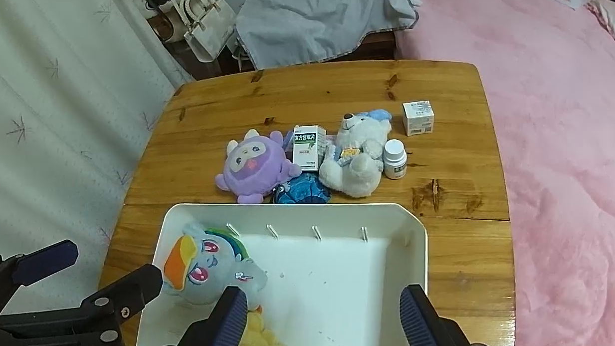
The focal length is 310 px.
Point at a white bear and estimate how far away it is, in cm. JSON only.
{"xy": [357, 156], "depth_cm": 35.9}
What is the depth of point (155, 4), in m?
0.705
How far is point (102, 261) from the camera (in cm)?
55.6
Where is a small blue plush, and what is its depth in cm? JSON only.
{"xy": [302, 190], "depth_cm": 39.3}
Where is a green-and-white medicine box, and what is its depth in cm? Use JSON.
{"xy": [308, 148], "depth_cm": 39.6}
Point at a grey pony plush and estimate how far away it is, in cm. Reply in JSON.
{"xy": [215, 268], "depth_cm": 33.8}
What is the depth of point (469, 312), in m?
0.315
